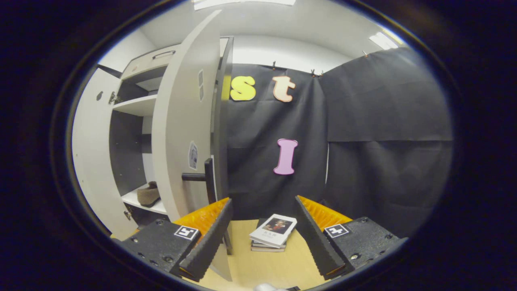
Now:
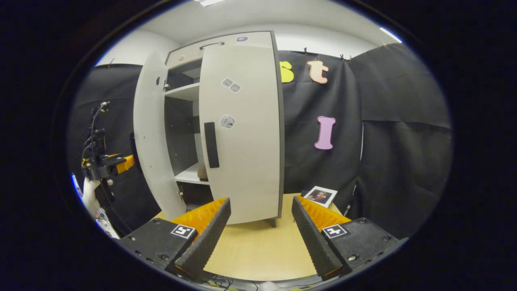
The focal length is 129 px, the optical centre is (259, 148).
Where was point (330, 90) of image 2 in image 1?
[294, 109]
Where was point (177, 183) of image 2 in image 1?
[125, 204]
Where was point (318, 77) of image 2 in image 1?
[283, 95]
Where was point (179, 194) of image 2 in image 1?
[128, 214]
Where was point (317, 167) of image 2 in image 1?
[277, 192]
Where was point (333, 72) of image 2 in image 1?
[299, 89]
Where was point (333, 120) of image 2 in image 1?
[294, 143]
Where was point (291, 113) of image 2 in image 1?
[247, 135]
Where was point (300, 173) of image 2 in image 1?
[258, 199]
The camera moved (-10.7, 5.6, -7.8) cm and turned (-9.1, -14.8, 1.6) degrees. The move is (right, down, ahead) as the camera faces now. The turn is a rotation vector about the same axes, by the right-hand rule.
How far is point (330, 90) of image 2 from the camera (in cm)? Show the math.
In image 1: (294, 109)
Lens distortion: too large to triangulate
Depth ≈ 85.1 cm
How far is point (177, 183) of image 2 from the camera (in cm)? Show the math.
In image 1: (125, 204)
Lens distortion: too large to triangulate
Depth ≈ 51.2 cm
